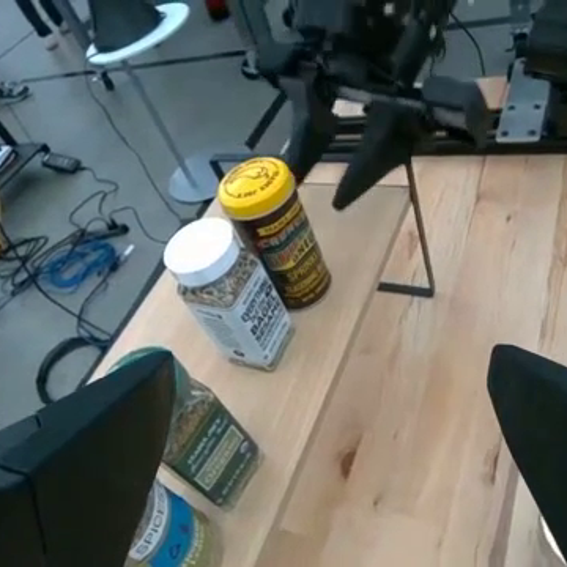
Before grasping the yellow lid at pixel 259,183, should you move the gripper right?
No.
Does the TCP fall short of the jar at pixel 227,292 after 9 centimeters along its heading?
Yes.
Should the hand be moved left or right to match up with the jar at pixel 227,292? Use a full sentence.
Measured against the claw, the jar at pixel 227,292 lies left.
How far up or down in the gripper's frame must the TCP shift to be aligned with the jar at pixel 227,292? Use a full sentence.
The gripper's vertical error to the jar at pixel 227,292, expressed in its own frame, is 5.0 centimeters down.
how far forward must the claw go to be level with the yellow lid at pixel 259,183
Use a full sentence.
The axial distance from the jaws to the yellow lid at pixel 259,183 is 23.1 centimeters.
